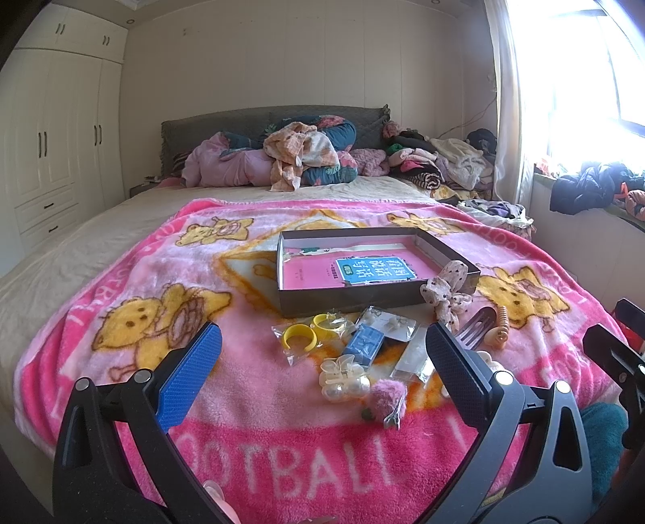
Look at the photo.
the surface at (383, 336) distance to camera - 25 cm
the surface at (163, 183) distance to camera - 165 cm
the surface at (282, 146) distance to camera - 125 cm
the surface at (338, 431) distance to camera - 17 cm
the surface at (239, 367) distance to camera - 23 cm
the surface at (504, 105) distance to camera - 125 cm
